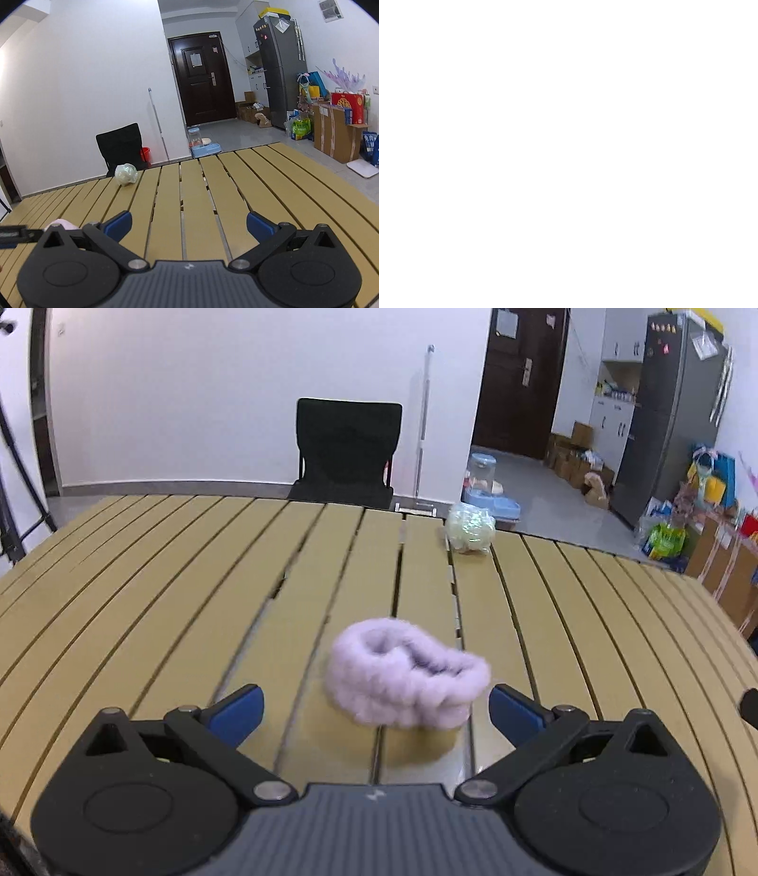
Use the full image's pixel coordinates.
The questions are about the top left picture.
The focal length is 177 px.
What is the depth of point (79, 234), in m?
0.077
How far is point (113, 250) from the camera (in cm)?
6.4
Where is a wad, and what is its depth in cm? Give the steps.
Pixel: (126, 174)
Edge pixels: (123, 164), (128, 184)
Size in pixels = √((128 − 123)² + (184 − 164)²) = 21 px
Physical size ≈ 5.6 cm
Distance = focal length × physical size ÷ size in pixels = 177 × 5.6 ÷ 21 = 47.2 cm
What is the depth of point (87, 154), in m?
1.725
